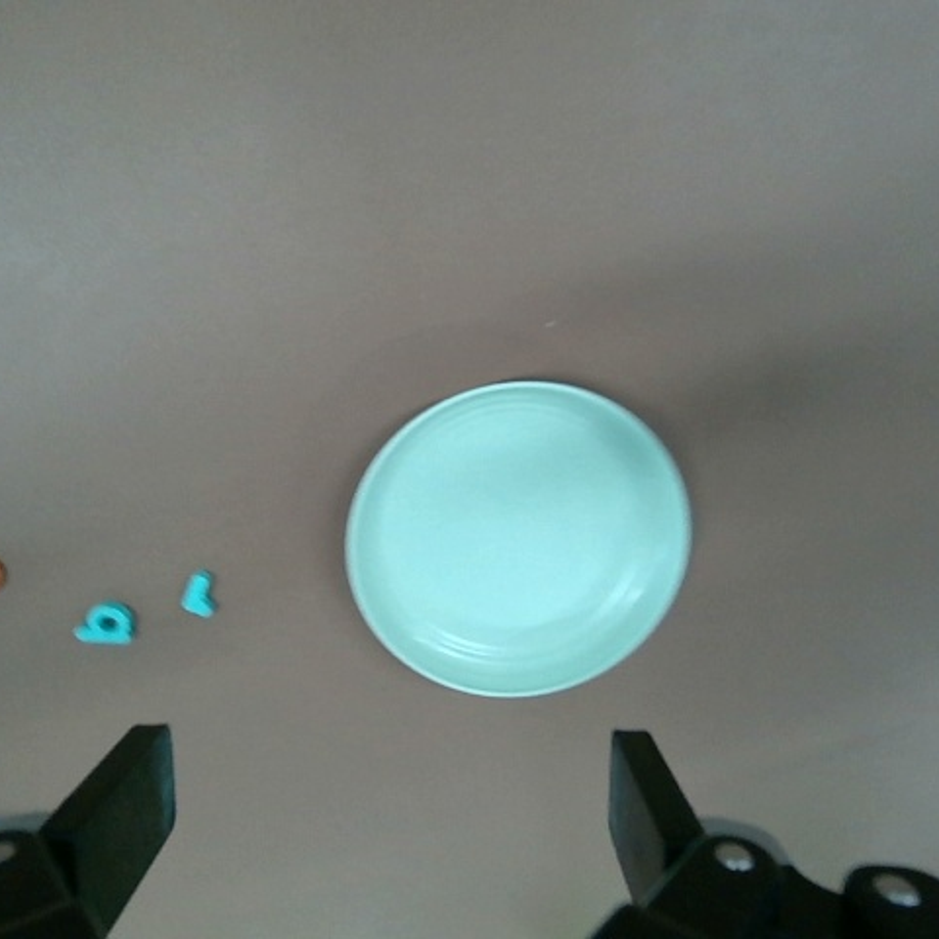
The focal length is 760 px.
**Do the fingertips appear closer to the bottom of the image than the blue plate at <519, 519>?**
Yes

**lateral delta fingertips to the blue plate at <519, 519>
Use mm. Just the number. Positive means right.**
56

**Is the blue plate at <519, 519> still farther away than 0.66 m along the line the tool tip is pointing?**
No

